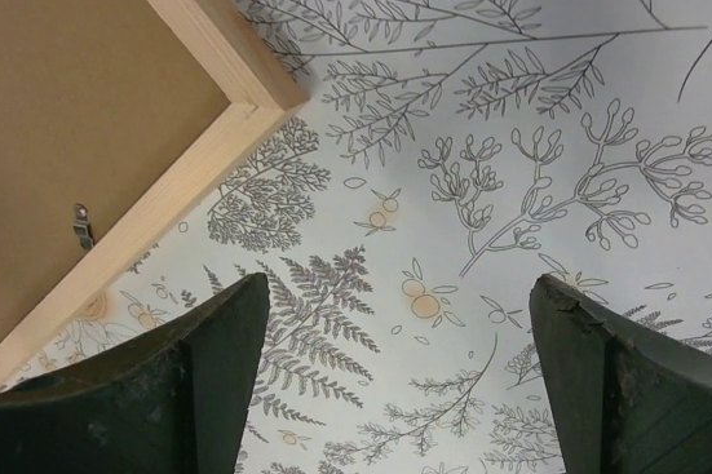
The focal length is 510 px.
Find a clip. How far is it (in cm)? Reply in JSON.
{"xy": [80, 226], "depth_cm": 23.7}
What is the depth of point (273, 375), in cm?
25.9
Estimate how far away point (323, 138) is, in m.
0.197
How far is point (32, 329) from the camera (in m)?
0.265
